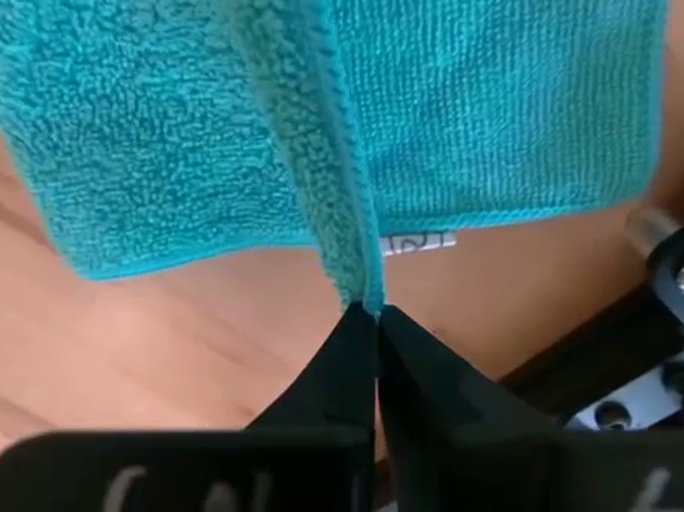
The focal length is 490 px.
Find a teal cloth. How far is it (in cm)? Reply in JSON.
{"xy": [239, 111], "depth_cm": 12.6}
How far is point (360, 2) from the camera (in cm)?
11.0
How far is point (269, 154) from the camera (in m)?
0.13
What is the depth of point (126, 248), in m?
0.14
